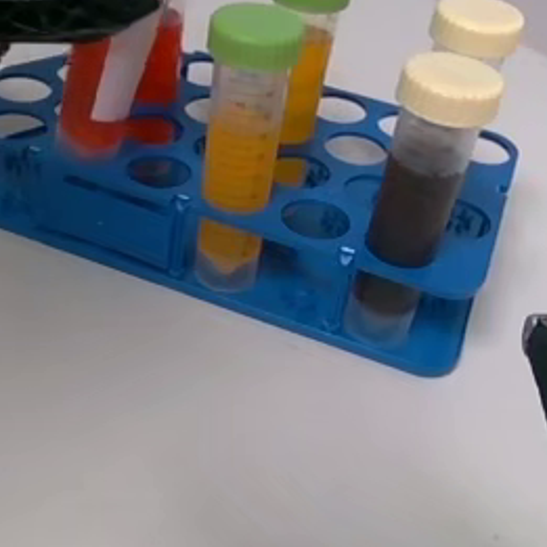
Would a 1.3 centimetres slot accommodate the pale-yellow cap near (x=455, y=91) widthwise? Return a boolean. False
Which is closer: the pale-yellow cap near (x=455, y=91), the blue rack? The pale-yellow cap.
